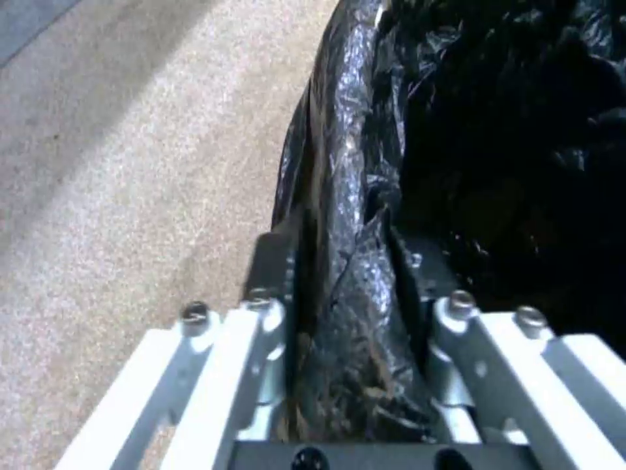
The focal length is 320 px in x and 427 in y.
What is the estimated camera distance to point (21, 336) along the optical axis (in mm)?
284

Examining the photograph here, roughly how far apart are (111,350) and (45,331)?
0.192 feet

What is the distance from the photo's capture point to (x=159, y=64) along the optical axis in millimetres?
379

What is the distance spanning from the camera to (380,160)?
116 millimetres

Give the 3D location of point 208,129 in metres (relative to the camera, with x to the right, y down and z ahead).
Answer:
(-0.121, -0.091, 0.370)

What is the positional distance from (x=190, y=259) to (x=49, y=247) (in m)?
0.13

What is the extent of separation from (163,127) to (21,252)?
16.2cm

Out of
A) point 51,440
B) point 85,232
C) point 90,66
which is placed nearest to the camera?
point 51,440

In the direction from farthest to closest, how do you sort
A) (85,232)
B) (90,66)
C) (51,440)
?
(90,66) > (85,232) > (51,440)

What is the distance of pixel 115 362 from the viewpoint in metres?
0.30

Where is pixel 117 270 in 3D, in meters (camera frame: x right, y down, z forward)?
(-0.194, 0.027, 0.315)

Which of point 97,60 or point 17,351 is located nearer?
point 17,351

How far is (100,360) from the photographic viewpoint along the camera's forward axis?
29.4 cm

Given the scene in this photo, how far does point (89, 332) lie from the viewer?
29.7cm

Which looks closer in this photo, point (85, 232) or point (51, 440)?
point (51, 440)

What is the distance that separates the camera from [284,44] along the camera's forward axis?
0.42 m

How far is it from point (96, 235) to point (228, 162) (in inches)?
5.68

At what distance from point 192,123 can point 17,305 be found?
0.696ft

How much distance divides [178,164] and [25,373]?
198 mm

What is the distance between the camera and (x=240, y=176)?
0.36 m

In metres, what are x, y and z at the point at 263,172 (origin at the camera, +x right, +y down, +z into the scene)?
(-0.056, -0.054, 0.368)

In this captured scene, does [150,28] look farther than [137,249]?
Yes

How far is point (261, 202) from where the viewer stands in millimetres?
358
